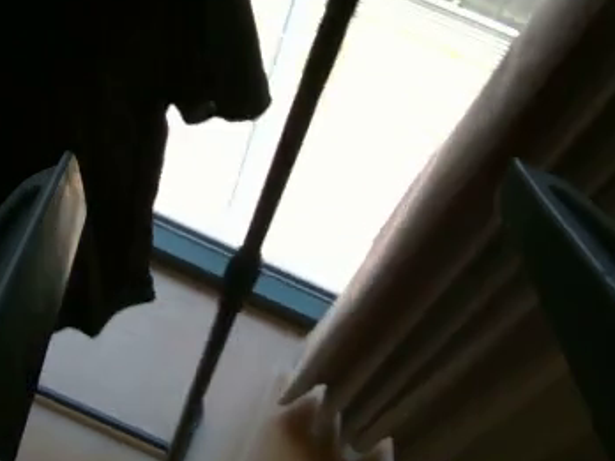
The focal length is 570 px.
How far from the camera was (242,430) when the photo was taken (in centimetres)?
125.0

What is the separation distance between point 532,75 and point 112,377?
99.6cm

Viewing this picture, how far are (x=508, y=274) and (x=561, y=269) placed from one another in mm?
802

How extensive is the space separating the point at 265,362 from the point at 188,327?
200mm

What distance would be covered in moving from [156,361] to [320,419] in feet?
1.28

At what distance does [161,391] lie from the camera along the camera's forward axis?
1224 mm

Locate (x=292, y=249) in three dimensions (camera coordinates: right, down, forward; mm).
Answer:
(-42, 51, 1556)

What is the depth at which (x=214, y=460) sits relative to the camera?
46.94 inches

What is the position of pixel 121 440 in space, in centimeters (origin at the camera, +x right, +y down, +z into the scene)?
(-37.9, 42.8, 114.6)

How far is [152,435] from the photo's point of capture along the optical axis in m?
1.17

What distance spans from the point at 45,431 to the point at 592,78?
110.2 centimetres

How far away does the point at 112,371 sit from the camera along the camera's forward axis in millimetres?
1212

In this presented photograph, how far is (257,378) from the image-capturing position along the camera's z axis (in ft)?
4.35

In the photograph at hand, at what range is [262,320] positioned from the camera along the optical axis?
140.8 centimetres

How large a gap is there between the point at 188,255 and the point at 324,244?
0.37 m

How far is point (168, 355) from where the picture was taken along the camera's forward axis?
127.4 centimetres

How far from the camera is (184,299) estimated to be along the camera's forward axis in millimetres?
1363

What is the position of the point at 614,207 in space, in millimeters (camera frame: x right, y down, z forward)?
(380, -30, 749)
